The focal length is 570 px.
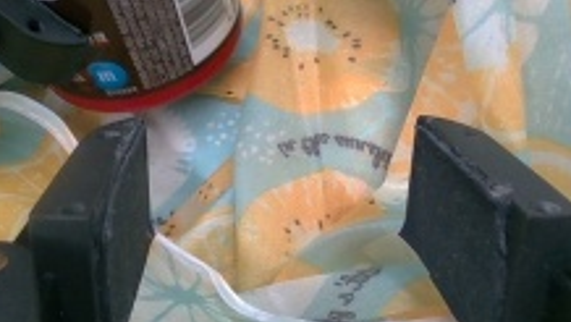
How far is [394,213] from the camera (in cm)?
12.7

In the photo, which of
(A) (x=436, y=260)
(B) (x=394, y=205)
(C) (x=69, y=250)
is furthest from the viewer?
(B) (x=394, y=205)

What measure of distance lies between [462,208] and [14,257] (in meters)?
0.065

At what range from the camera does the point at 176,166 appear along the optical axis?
168 millimetres

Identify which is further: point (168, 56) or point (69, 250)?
point (168, 56)

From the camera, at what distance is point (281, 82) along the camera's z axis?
0.153m

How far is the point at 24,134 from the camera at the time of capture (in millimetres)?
159

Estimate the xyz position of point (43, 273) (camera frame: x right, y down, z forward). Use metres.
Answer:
(-0.030, 0.014, 0.068)

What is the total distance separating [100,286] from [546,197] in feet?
0.200

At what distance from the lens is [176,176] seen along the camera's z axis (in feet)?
0.545

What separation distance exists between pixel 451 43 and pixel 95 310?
10.2 cm

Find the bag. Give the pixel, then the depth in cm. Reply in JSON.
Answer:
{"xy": [509, 1], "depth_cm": 11.4}

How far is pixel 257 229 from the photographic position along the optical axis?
0.140m

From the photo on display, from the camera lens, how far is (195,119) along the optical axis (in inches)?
6.81

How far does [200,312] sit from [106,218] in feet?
0.214

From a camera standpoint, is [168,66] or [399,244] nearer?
[399,244]

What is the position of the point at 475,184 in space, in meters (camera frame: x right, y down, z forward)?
(0.028, 0.003, 0.088)

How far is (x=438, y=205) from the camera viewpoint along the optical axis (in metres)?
0.099
